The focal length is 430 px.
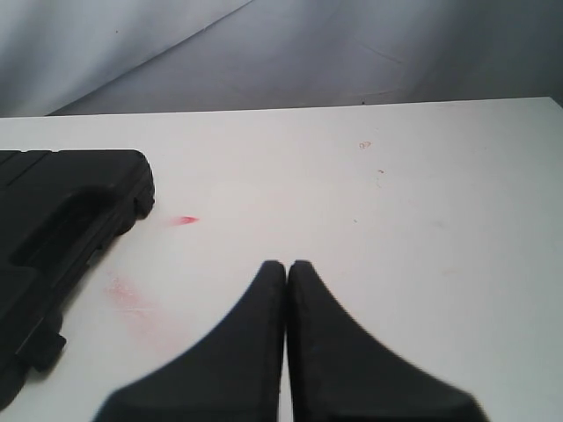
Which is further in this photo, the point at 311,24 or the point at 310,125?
the point at 311,24

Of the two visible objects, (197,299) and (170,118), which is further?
(170,118)

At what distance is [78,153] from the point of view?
48.1cm

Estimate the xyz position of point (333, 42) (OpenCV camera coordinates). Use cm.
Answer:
(11.1, -31.5, 91.0)

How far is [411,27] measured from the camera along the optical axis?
87.9cm

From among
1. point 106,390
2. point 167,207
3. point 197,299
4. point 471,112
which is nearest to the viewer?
point 106,390

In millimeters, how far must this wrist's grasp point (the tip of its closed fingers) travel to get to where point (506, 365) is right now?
251

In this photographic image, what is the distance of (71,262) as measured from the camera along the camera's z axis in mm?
361

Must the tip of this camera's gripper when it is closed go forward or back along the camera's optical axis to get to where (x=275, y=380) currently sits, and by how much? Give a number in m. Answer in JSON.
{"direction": "back", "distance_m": 0.040}

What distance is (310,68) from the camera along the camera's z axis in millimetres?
943

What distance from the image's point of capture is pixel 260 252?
411mm

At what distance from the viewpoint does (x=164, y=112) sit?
1.026 metres

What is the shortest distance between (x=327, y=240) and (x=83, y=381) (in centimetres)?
23.2

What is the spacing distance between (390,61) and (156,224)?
0.664 metres

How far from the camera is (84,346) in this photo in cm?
33.7

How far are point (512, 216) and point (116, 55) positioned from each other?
0.850 meters

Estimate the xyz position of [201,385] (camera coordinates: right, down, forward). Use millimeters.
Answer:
(-11, 26, 59)

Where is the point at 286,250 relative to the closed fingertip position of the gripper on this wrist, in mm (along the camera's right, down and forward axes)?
(4, 21, 291)

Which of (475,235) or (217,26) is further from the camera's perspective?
(217,26)

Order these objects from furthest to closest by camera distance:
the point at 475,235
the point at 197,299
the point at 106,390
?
the point at 475,235 > the point at 197,299 > the point at 106,390

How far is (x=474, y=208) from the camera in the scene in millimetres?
443

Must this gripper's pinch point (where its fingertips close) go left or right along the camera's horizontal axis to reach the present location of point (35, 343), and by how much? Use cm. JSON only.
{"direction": "left", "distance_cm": 17.5}

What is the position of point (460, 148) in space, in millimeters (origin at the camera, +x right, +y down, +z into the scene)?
(224, -56, 544)

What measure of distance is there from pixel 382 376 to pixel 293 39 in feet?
3.020

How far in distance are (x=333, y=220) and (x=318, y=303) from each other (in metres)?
0.357

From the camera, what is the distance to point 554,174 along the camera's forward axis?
484 mm

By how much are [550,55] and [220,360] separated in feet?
3.387
